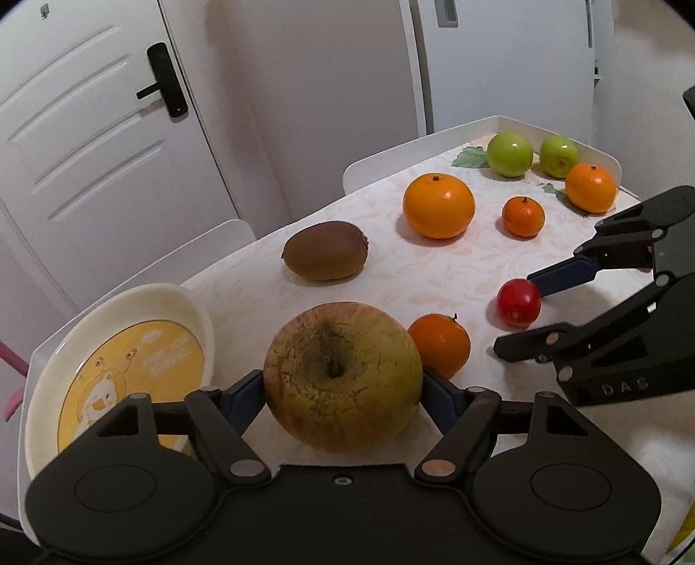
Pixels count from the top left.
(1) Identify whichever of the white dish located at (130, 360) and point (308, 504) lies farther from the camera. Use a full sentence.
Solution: Between the white dish located at (130, 360) and point (308, 504), the greater distance from the camera belongs to the white dish located at (130, 360).
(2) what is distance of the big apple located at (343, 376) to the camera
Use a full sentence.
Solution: In camera coordinates, the big apple located at (343, 376) has a depth of 12.6 centimetres.
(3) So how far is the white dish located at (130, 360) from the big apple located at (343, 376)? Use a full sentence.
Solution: Measured in 3D, the distance from the white dish located at (130, 360) to the big apple located at (343, 376) is 21.2 centimetres.
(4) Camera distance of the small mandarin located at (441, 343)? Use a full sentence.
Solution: The small mandarin located at (441, 343) has a depth from the camera of 17.3 centimetres.
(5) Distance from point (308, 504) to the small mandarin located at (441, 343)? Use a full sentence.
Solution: The Euclidean distance from the small mandarin located at (441, 343) to point (308, 504) measures 13.7 centimetres.
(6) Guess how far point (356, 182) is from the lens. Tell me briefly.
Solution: From the lens, point (356, 182) is about 33.1 centimetres away.
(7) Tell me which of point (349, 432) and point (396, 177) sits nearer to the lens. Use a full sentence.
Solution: In the comparison between point (349, 432) and point (396, 177), the closer to the camera is point (349, 432).
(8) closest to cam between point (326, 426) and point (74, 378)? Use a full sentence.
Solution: Of point (74, 378) and point (326, 426), the one nearer the lens is point (326, 426).
